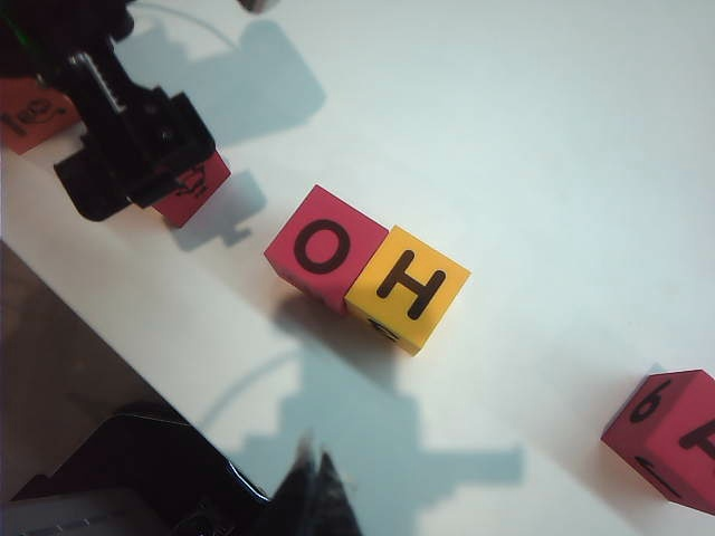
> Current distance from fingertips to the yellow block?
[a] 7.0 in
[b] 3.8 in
[a] 7.0 in
